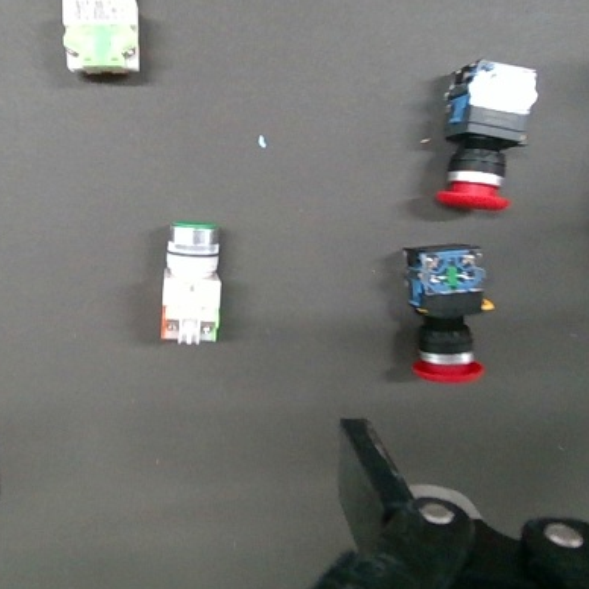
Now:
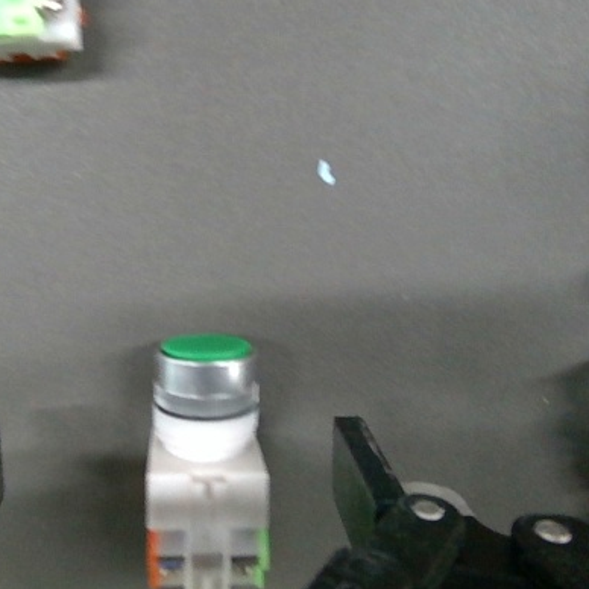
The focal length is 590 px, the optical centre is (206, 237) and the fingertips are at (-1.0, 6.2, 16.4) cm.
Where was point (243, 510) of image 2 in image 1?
[208, 299]
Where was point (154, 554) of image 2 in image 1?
[164, 318]
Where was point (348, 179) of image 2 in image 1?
[273, 146]
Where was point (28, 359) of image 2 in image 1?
[100, 230]
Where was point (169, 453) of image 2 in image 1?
[173, 273]
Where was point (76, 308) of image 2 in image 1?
[127, 205]
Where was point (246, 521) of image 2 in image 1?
[210, 304]
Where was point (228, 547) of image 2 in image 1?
[200, 317]
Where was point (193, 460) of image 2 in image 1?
[185, 275]
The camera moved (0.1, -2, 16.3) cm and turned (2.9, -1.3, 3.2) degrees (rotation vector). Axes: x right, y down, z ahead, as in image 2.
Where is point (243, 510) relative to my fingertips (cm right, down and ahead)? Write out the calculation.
Match in image 1: (208, 299)
Lens distortion: small
With the camera's turn undone = (208, 299) rotated by (-2.9, 1.3, -3.2) degrees = (226, 329)
Disparity in y = 329 − 510 = -181 px
Pixels from centre = 329 − 237 = 92 px
Depth = (focal length × move down − pixels from centre × move ahead) / disparity = (590 × (-2) − 92 × 16.3) / (-181) = (-1180 − 1499.6) / (-181) = -2679.6 / (-181) = 14.8 cm
Right of the camera = (x − centre x) × depth / focal length = (243 − 206) × 14.8 / 590 = 0.9 cm
Down from the camera = (y − centre y) × depth / focal length = (510 − 237) × 14.8 / 590 = 6.8 cm
From the fingertips = (right, down, depth) − fingertips = (0.9, 6.8, 14.8) − (-1.0, 6.2, 16.4) = (1.9, 0.6, -1.6) cm
Between the fingers? yes
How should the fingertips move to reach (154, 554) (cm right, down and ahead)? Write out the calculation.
Match in image 1: (164, 318)
Lens distortion: small
With the camera's turn undone = (164, 318) rotated by (-2.9, 1.3, -3.2) degrees = (183, 350)
Disparity in y = 350 − 554 = -204 px
Pixels from centre = 350 − 237 = 113 px
Depth = (focal length × move down − pixels from centre × move ahead) / disparity = (590 × (-2) − 113 × 16.3) / (-204) = (-1180 − 1841.9) / (-204) = -3021.9 / (-204) = 14.8 cm
Right of the camera = (x − centre x) × depth / focal length = (154 − 206) × 14.8 / 590 = -1.3 cm
Down from the camera = (y − centre y) × depth / focal length = (554 − 237) × 14.8 / 590 = 8.0 cm
From the fingertips = (right, down, depth) − fingertips = (-1.3, 8.0, 14.8) − (-1.0, 6.2, 16.4) = (-0.3, 1.8, -1.6) cm
Between the fingers? maybe
